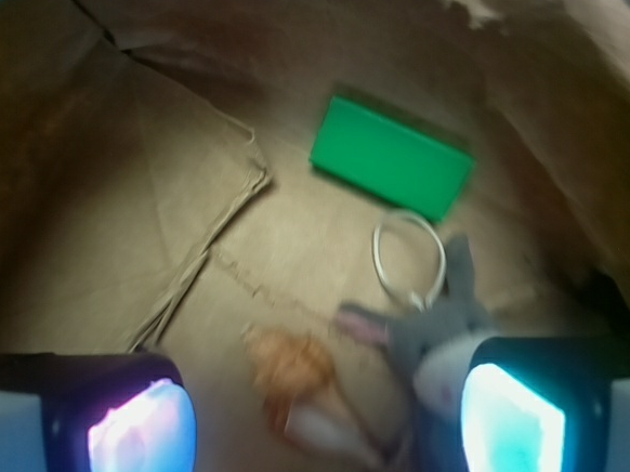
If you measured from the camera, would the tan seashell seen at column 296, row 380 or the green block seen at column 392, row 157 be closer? The tan seashell.
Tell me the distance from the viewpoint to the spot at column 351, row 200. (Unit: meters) 0.156 meters.
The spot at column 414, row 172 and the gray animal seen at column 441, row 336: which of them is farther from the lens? The spot at column 414, row 172.
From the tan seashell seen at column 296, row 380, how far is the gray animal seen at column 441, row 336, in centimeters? 5.0 centimeters.
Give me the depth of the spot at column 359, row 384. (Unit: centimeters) 14.3 centimeters.
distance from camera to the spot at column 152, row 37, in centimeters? 14.9 centimeters.
